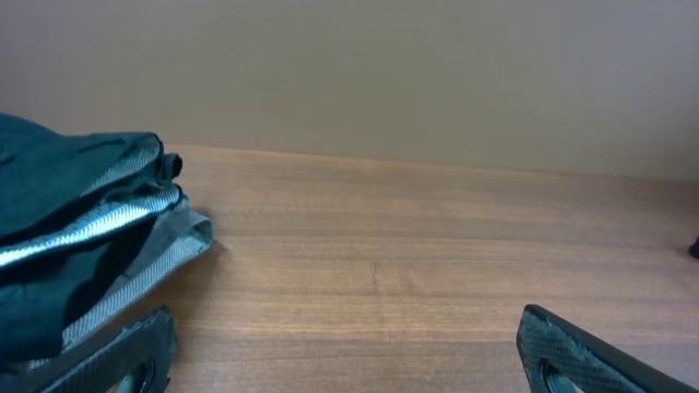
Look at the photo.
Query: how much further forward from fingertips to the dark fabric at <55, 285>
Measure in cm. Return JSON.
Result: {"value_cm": 6.6}
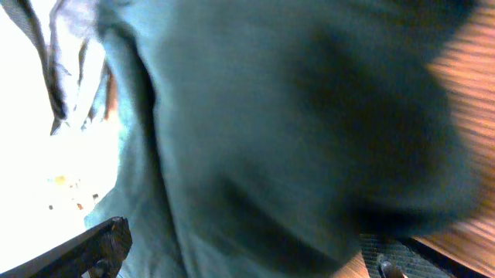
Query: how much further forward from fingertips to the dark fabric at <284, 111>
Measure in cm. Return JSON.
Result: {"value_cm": 3.0}
